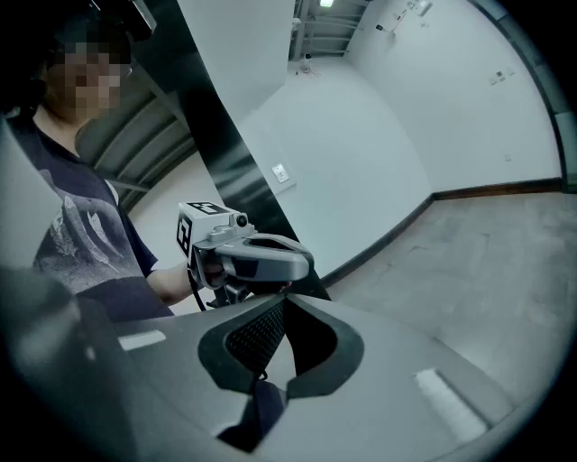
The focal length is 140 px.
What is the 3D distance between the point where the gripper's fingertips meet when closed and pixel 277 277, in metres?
0.015

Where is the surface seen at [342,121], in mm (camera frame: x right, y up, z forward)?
(752, 1467, 1522)

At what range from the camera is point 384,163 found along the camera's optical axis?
1607mm

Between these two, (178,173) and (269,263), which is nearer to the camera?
(269,263)

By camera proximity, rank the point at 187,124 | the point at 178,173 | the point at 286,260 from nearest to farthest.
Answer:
the point at 286,260 < the point at 187,124 < the point at 178,173

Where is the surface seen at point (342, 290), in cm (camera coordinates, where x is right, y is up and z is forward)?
(63.8, -72.4, 145.1)

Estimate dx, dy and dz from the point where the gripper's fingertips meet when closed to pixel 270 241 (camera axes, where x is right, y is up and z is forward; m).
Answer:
(-0.014, 0.037, 0.056)

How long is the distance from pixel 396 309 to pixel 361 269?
0.756 metres

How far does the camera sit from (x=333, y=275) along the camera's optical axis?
164.6 centimetres

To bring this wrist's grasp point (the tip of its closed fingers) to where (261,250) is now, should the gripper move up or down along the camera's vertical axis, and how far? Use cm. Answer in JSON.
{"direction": "up", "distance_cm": 3.2}

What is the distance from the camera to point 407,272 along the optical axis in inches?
42.41

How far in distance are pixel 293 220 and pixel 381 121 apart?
84.21 inches

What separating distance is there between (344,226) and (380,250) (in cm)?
67.1

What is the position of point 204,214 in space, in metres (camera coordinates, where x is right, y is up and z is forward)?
(-0.101, 0.017, 0.150)

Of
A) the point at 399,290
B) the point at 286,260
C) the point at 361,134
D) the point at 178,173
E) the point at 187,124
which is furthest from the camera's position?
the point at 178,173

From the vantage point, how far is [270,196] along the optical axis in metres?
1.186

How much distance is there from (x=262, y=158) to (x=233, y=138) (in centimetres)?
41.7

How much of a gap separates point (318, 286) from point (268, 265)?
1306mm

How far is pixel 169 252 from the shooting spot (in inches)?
77.09

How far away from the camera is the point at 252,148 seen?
57.33 inches

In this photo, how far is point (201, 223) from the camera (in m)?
0.140

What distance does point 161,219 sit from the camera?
1.933 meters

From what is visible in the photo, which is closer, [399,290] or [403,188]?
[399,290]

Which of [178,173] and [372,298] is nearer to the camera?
[372,298]

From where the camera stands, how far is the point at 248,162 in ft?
3.789

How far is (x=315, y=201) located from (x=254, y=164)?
2.577 ft

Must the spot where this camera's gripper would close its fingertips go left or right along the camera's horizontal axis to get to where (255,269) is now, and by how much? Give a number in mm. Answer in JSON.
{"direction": "left", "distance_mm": 23}
